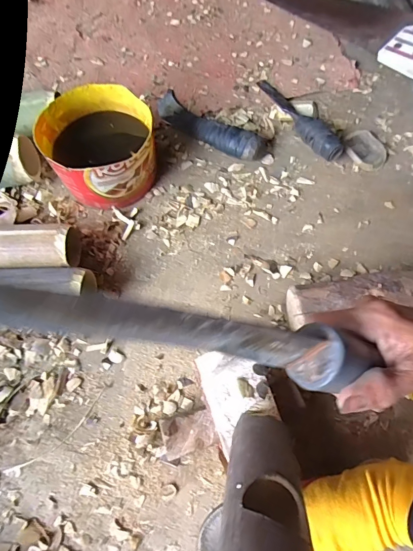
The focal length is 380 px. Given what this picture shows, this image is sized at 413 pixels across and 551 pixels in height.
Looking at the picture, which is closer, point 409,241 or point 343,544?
point 343,544

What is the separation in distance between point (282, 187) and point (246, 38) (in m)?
0.317

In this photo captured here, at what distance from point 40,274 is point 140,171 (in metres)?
0.192

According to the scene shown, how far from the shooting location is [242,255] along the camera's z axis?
1.758 ft

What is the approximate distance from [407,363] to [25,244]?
435mm

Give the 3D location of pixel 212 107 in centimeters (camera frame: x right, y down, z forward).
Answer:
(1.0, -27.9, 62.4)

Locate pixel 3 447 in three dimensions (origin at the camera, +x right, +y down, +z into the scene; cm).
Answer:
(-24.0, 20.4, 44.5)

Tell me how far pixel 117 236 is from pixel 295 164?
0.962 ft

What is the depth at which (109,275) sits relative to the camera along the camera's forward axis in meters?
0.526

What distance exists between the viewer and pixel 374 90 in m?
0.632

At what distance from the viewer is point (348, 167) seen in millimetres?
578

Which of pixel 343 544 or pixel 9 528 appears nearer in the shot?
pixel 343 544

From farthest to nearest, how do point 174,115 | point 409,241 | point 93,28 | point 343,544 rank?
point 93,28
point 174,115
point 409,241
point 343,544

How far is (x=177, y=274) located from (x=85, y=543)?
1.079ft

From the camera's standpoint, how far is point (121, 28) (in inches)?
27.56

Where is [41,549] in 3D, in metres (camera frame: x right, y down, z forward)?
(-0.178, 0.295, 0.406)

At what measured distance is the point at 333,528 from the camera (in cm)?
32.5

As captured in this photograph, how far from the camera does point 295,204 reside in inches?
22.12

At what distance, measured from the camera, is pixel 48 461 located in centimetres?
44.0

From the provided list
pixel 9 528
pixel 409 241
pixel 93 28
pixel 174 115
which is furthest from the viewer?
pixel 93 28

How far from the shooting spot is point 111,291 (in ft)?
1.691

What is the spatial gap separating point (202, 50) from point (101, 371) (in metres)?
0.572

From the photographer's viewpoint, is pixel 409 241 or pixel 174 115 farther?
pixel 174 115
